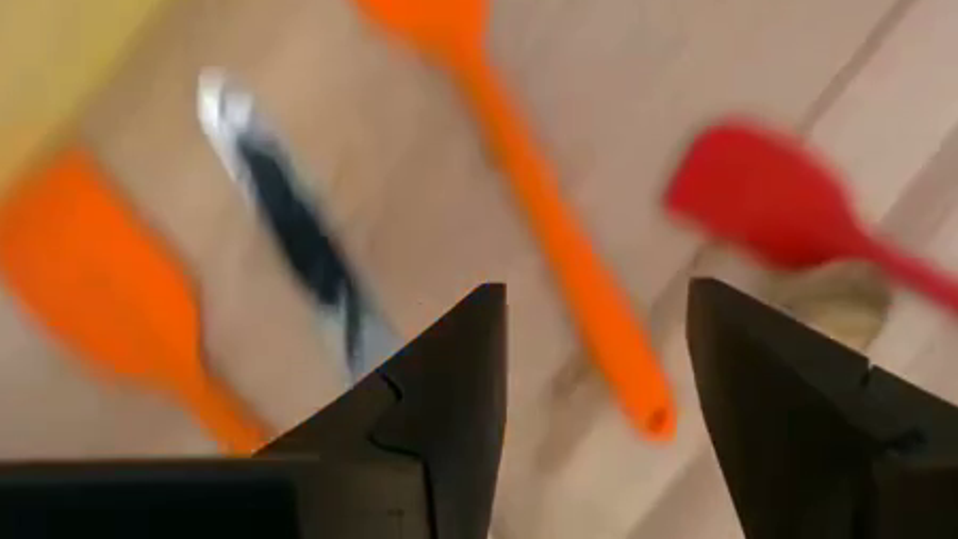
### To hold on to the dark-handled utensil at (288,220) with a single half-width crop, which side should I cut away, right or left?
right

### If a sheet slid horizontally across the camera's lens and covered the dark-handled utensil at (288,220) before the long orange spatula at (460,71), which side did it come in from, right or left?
left

